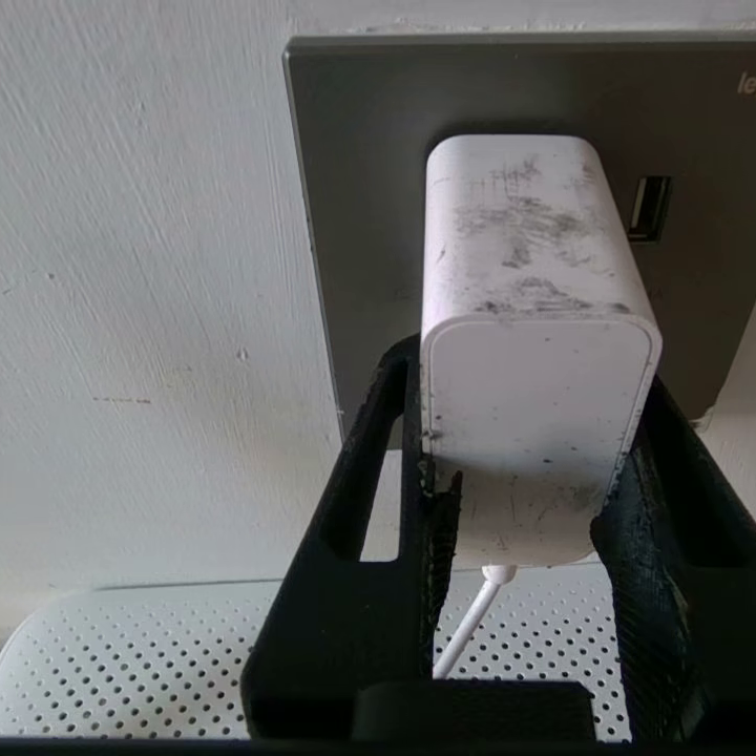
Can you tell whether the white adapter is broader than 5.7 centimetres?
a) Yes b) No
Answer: b) No
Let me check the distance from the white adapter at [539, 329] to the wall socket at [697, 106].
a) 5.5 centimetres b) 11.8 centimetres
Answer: a) 5.5 centimetres
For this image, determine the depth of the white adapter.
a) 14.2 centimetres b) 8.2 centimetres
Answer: b) 8.2 centimetres
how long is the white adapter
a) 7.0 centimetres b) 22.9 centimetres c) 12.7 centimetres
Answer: a) 7.0 centimetres
